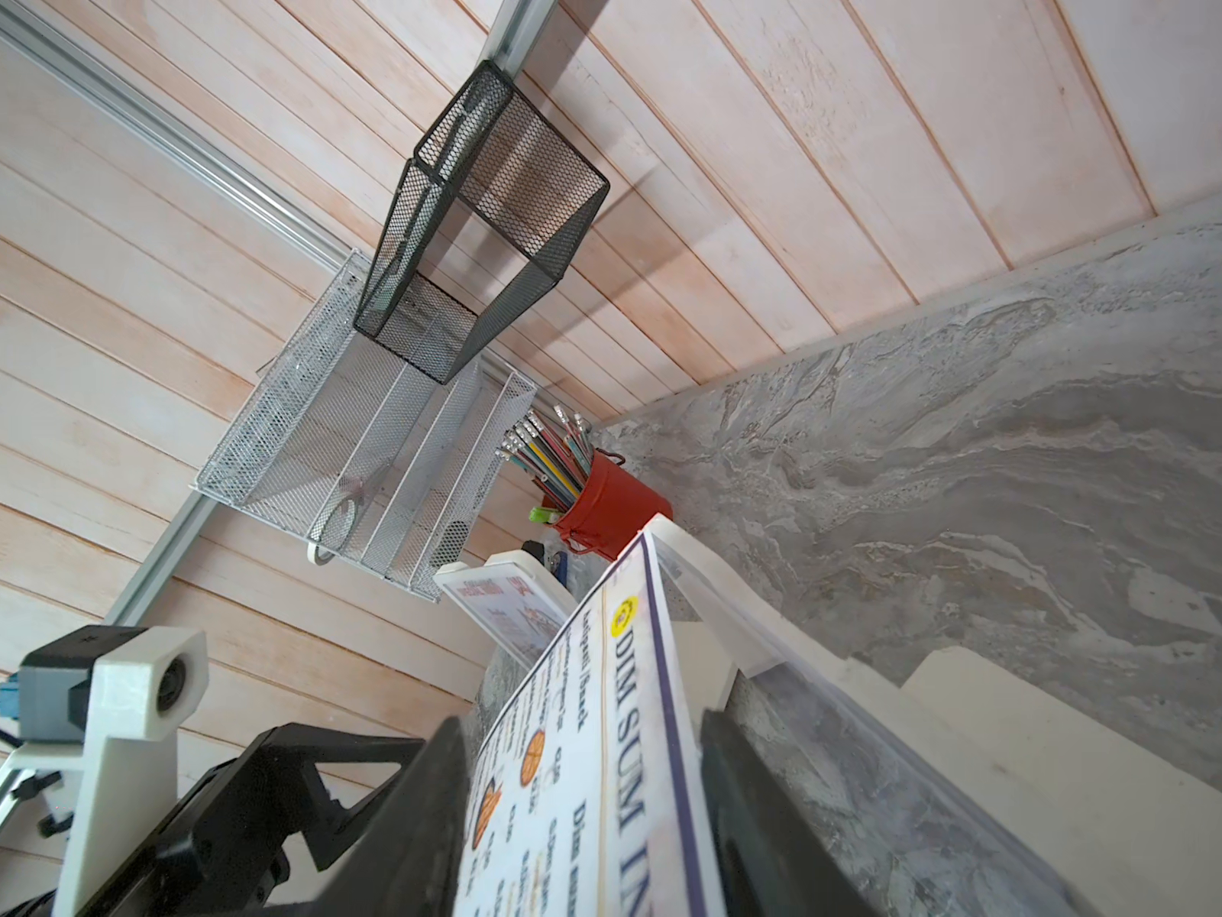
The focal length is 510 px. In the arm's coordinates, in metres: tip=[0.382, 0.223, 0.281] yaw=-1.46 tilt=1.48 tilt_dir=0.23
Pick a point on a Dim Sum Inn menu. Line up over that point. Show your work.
Dim Sum Inn menu: pixel (584, 810)
Spot straight below the gripper: (635, 764)
Offset right in the picture ≈ -0.018 m
Offset up in the picture ≈ -0.001 m
Picture right, in the arm's axes = (cos(yaw), sin(yaw)) = (cos(-1.46), sin(-1.46)) = (0.111, -0.994)
Picture up, in the arm's axes = (-sin(yaw), cos(yaw)) = (0.994, 0.111)
Move = offset right × picture right + offset up × picture up = -0.018 × (0.111, -0.994) + (-0.001) × (0.994, 0.111) = (-0.003, 0.018) m
Goal = tip + move = (0.382, 0.223) + (-0.003, 0.018) = (0.379, 0.241) m
Length of the move = √((-0.003)² + 0.018²) = 0.018 m
Already lined up (within 0.02 m)? 0.018 < 0.02, so yes
